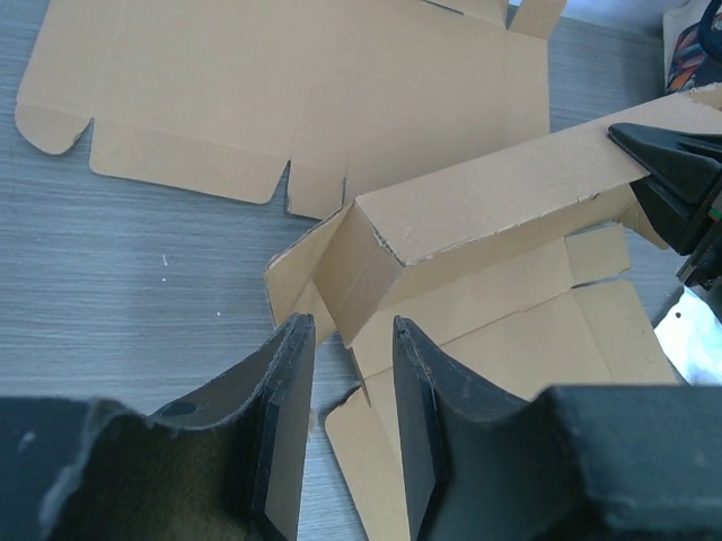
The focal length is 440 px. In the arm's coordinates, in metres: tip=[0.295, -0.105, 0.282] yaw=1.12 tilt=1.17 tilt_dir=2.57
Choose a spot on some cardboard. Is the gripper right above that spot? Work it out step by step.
Cardboard: pixel (372, 92)
Where the gripper would land: (275, 370)
Error right in the image ≈ 0.089 m
Error up in the image ≈ 0.299 m
Image right, in the arm's axes = (cos(yaw), sin(yaw)) = (cos(1.12), sin(1.12)) = (0.436, 0.900)
Image up, in the arm's axes = (-sin(yaw), cos(yaw)) = (-0.900, 0.436)
Move = error right × image right + error up × image up = 0.089 × (0.436, 0.900) + 0.299 × (-0.900, 0.436) = (-0.230, 0.210) m
New position = tip + move = (0.295, -0.105) + (-0.230, 0.210) = (0.065, 0.105) m
Distance to move = √((-0.230)² + 0.210²) = 0.311 m
Lined up (within 0.02 m)? 0.311 ≥ 0.02, so no
